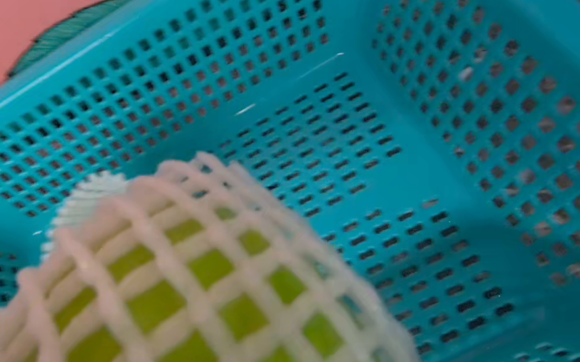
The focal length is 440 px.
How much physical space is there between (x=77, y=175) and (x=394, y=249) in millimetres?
215

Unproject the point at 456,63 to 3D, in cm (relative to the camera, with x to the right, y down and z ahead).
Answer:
(8.1, -5.7, 25.5)

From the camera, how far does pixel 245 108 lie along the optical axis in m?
0.323

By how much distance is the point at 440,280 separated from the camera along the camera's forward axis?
0.892 feet

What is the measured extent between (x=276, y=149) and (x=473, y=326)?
0.145m

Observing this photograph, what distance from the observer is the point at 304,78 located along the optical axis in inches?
12.81

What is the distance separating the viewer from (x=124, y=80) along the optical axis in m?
0.264

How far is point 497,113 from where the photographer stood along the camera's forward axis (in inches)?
9.65

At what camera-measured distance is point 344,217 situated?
290 millimetres

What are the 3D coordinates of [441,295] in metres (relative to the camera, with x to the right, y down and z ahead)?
(0.077, 0.058, 0.270)

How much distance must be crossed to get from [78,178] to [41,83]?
0.084 meters

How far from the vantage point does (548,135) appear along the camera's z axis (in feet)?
0.736

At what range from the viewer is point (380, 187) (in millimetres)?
295

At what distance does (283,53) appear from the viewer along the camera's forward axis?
0.309 metres

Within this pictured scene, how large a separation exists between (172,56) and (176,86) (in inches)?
0.87

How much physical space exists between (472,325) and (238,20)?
0.206 metres

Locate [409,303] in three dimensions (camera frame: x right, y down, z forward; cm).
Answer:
(6.1, 6.3, 27.0)
